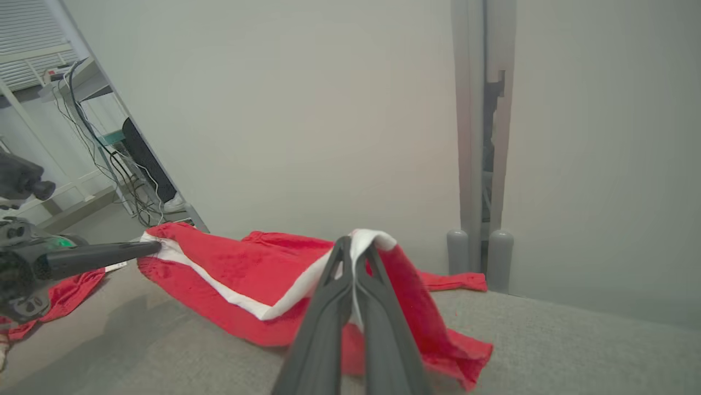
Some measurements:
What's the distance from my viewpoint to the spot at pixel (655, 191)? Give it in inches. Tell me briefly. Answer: 10.7 inches from the camera.
